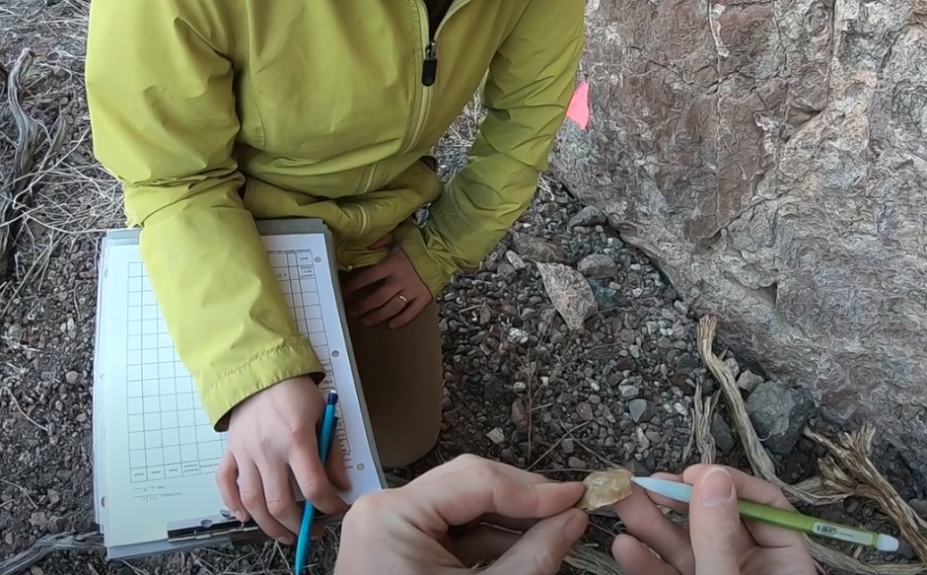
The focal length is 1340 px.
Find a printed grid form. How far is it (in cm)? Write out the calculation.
Location: (174, 388)
Opposite edges: (130, 443), (320, 259)
Apparent span = √((320 - 130)² + (443 - 259)²) = 264 px
Actual span ≈ 23.7 cm
Depth = focal length · actual span / apparent span = 1340 · 23.7 / 264 = 120.3 cm
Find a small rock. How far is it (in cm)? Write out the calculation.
Location: (779, 414)
Opposite edges: (772, 382), (787, 454)
Apparent span = √((787 - 772)² + (454 - 382)²) = 74 px
Actual span ≈ 9.3 cm
Depth = focal length · actual span / apparent span = 1340 · 9.3 / 74 = 168.4 cm
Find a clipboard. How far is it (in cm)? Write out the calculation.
Location: (183, 472)
Opposite edges: (104, 543), (322, 224)
Apparent span = √((322 - 104)² + (543 - 224)²) = 386 px
Actual span ≈ 34.3 cm
Depth = focal length · actual span / apparent span = 1340 · 34.3 / 386 = 119.1 cm
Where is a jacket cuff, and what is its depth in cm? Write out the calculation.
Location: (257, 379)
Opposite edges: (203, 405), (315, 351)
Apparent span = √((315 - 203)² + (405 - 351)²) = 124 px
Actual span ≈ 10.4 cm
Depth = focal length · actual span / apparent span = 1340 · 10.4 / 124 = 112.4 cm
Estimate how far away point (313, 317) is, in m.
1.25
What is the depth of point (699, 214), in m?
1.74
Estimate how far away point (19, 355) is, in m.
1.68
